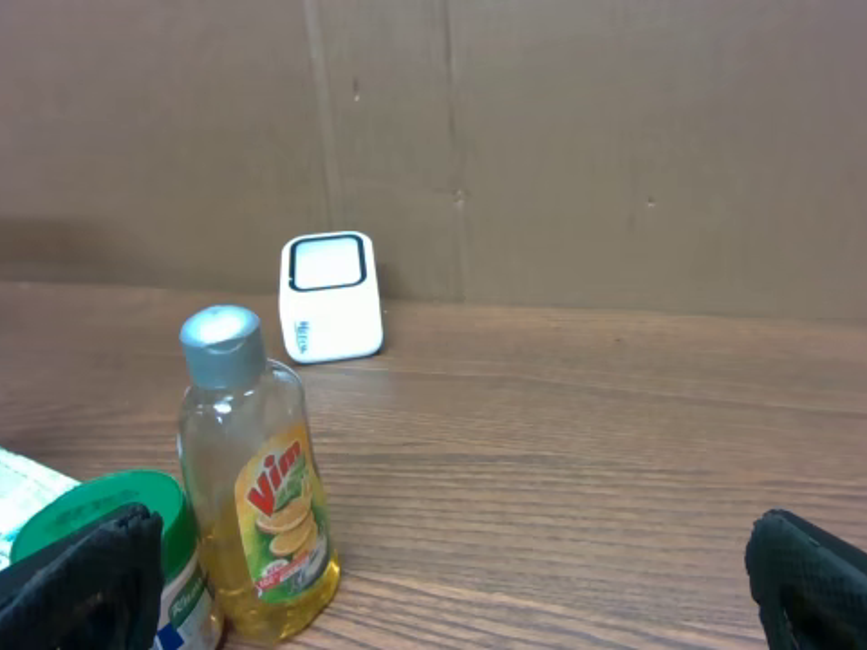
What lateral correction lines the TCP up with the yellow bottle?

Left: 9.3 centimetres

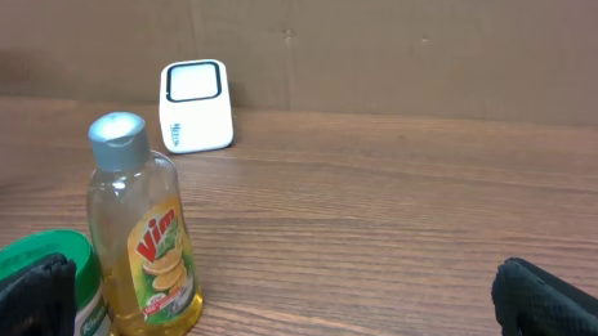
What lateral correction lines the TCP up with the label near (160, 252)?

Left: 8.5 centimetres

